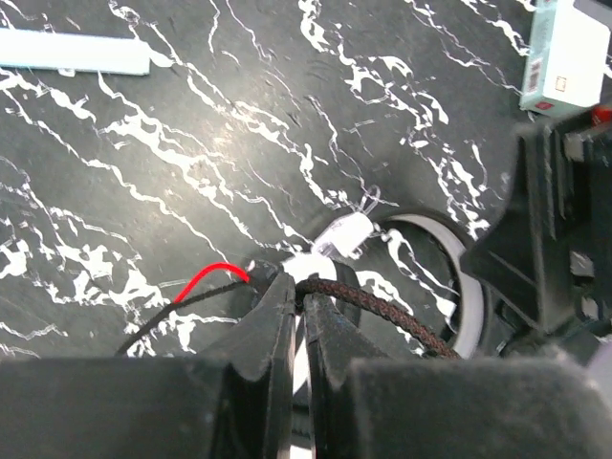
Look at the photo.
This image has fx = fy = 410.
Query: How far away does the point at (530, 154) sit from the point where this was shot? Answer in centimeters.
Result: The depth is 17.3 cm.
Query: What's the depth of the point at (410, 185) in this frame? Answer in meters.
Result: It's about 0.358 m away.
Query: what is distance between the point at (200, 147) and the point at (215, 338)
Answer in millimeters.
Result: Around 149 mm.
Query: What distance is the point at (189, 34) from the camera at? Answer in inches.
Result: About 12.5 in.
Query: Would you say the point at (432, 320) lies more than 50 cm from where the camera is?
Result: No.
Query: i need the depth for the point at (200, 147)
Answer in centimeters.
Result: About 32.0 cm.
